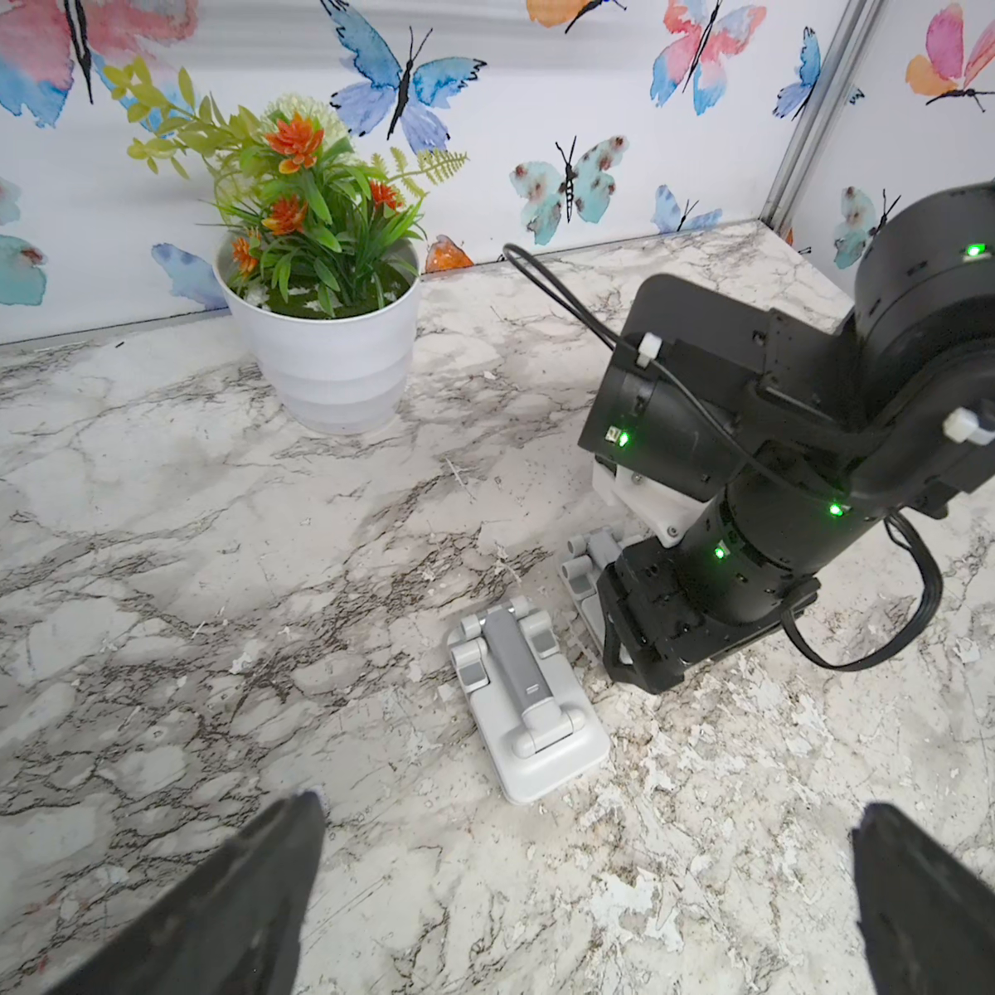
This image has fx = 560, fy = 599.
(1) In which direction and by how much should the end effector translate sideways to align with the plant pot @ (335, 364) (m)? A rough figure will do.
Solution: Looks like 0.16 meters left.
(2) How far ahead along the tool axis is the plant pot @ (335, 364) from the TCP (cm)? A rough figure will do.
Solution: 31 centimeters ahead.
